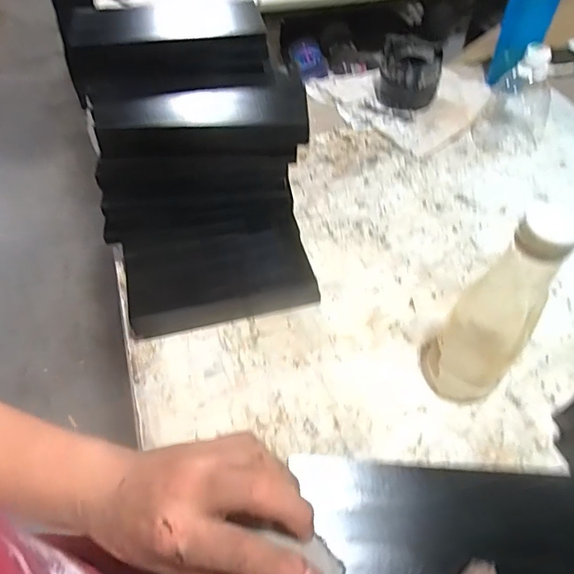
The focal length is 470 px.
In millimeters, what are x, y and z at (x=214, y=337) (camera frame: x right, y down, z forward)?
(-83, 58, 543)

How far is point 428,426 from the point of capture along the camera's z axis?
0.479m

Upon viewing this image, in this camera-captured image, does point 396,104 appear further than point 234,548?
Yes

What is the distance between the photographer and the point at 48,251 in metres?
2.099

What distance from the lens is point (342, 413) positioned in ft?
1.595

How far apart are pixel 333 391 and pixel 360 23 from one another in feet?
5.086

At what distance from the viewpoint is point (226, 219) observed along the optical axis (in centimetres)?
56.8

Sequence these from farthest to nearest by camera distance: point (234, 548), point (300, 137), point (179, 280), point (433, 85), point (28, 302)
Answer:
point (28, 302) > point (433, 85) > point (179, 280) > point (300, 137) > point (234, 548)

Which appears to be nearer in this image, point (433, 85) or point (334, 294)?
point (334, 294)

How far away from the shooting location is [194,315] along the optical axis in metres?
0.521

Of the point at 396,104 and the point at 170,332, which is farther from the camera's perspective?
the point at 396,104

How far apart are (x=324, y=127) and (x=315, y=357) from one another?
18.97 inches

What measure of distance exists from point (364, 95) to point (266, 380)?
60.2 centimetres

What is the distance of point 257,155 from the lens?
1.669ft

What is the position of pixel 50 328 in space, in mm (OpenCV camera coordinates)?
(-1039, 182, 2059)

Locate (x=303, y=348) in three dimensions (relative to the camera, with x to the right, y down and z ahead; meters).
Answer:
(0.019, 0.070, 0.534)

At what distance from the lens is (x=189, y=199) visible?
0.543m

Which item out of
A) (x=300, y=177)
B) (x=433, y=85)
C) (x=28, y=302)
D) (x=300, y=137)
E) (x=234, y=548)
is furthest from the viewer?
(x=28, y=302)

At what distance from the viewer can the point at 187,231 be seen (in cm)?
57.2

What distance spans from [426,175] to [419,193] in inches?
1.90

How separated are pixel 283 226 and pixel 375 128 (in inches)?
14.22

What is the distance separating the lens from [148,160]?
0.497 meters

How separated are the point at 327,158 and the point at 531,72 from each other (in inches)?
12.67
